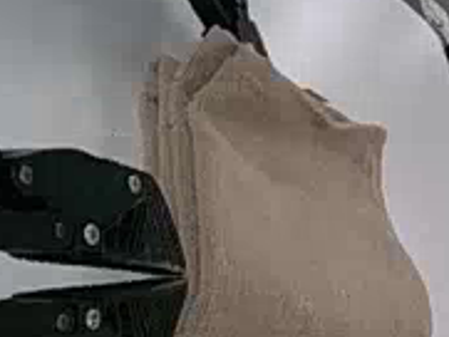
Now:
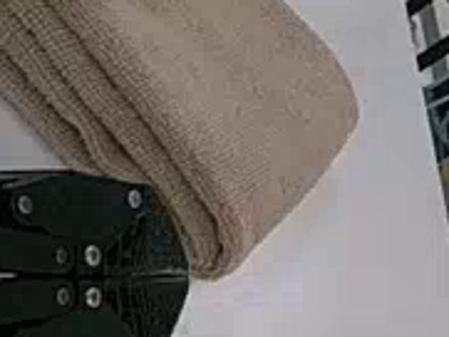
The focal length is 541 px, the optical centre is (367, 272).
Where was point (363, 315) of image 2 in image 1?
out of view
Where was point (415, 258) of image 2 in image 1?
out of view
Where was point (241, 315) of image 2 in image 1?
out of view
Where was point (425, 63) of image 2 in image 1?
out of view
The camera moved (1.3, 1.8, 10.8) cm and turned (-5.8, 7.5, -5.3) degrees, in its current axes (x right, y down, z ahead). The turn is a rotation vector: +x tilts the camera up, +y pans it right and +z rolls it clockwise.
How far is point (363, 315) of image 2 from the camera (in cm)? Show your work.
In image 1: out of view, so can't triangulate
Depth by eye ≈ 34.6 cm
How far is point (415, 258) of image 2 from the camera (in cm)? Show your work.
In image 1: out of view, so can't triangulate
Depth by eye ≈ 43.2 cm
